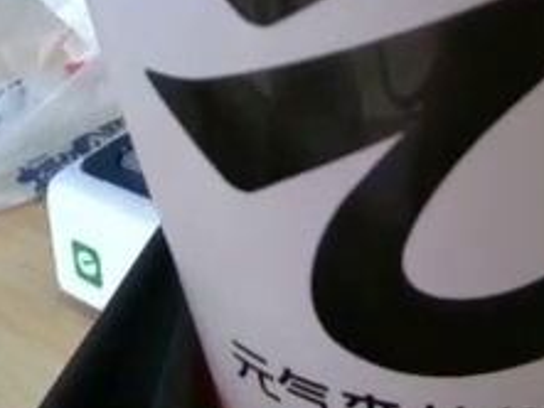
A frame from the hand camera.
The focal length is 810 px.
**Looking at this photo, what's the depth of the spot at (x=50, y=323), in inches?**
about 13.8 in

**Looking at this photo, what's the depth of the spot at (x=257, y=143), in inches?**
about 2.5 in

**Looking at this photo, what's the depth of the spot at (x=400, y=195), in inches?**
about 2.4 in

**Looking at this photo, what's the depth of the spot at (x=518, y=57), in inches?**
about 2.1 in

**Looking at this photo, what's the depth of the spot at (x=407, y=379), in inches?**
about 2.8 in

